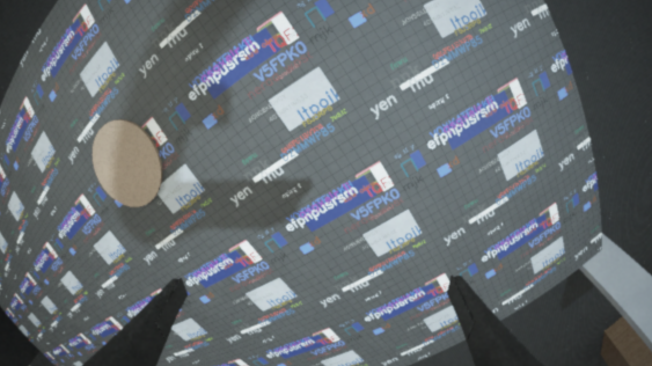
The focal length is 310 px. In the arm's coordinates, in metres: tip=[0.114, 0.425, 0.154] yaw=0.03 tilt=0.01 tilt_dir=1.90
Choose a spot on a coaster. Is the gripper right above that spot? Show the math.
Coaster: pixel (127, 162)
Going straight down, the gripper lands at: (324, 155)
Offset right in the picture: about -0.212 m
Offset up in the picture: about 0.002 m
Picture right, in the arm's axes = (cos(yaw), sin(yaw)) = (cos(0.03), sin(0.03)) = (1.000, 0.030)
Picture up, in the arm's axes = (-sin(yaw), cos(yaw)) = (-0.030, 1.000)
Move = offset right * picture right + offset up * picture up = -0.212 * (1.000, 0.030) + 0.002 * (-0.030, 1.000) = (-0.212, -0.004) m
New position = tip + move = (0.114, 0.425) + (-0.212, -0.004) = (-0.098, 0.421) m
Distance to move = sqrt((-0.212)^2 + (-0.004)^2) = 0.212 m
Lined up (within 0.02 m)? 0.212 >= 0.02, so no
